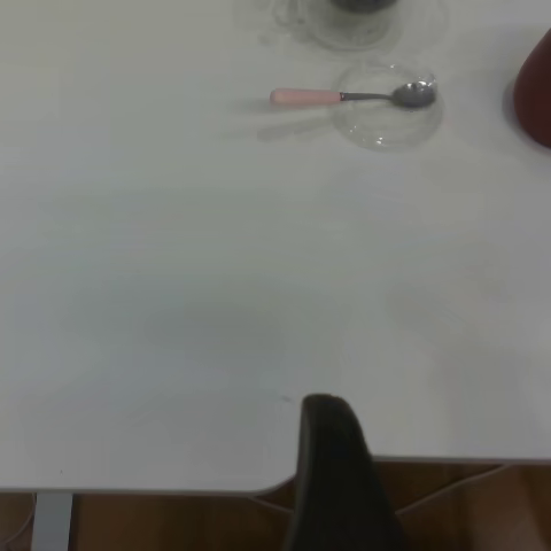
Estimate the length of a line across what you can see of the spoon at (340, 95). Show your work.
True size ≈ 13.3 cm
Opposite edges: (270, 95), (435, 95)
Size in the image = 435 - 270 = 165 px
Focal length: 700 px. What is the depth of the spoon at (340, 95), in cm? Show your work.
Depth = focal length × true size / size in the image = 700 × 13.3 / 165 = 56.4 cm
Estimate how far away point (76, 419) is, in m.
0.466
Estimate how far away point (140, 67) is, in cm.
59.2
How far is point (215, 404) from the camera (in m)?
0.470
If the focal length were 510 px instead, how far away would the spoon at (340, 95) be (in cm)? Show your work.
Depth = focal length × true size / size in the image = 510 × 13.3 / 165 = 41.1 cm
